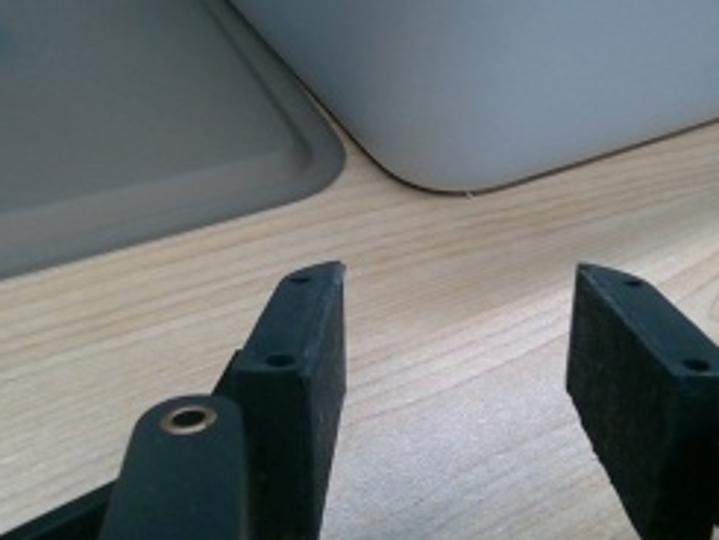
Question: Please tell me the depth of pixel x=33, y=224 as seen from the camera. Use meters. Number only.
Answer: 0.178

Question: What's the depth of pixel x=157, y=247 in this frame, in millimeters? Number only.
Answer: 175

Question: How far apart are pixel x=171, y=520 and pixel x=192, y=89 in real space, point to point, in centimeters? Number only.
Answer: 19.8

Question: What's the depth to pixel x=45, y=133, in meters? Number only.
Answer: 0.206

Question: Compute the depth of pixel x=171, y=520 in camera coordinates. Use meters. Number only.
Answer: 0.056

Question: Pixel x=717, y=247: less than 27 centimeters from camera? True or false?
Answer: True

